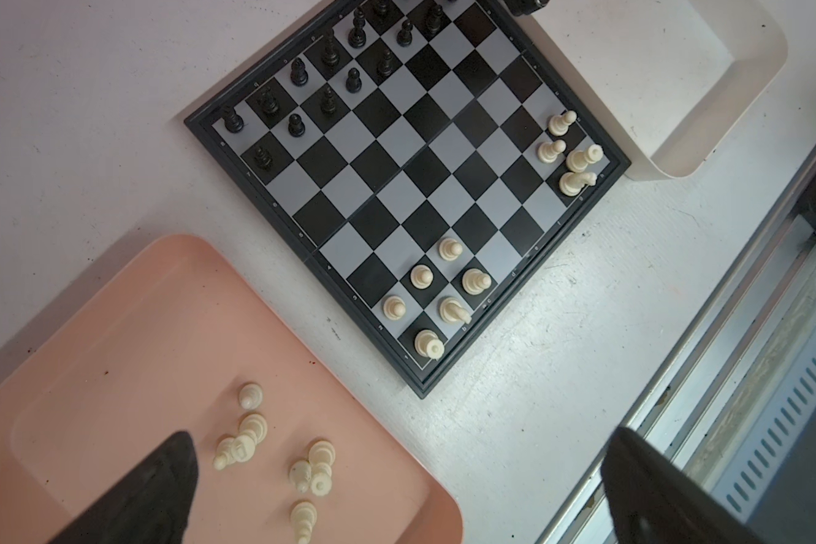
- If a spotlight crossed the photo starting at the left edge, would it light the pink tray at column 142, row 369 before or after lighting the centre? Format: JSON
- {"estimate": "before"}
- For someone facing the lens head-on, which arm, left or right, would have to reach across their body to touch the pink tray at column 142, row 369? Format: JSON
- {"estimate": "left"}
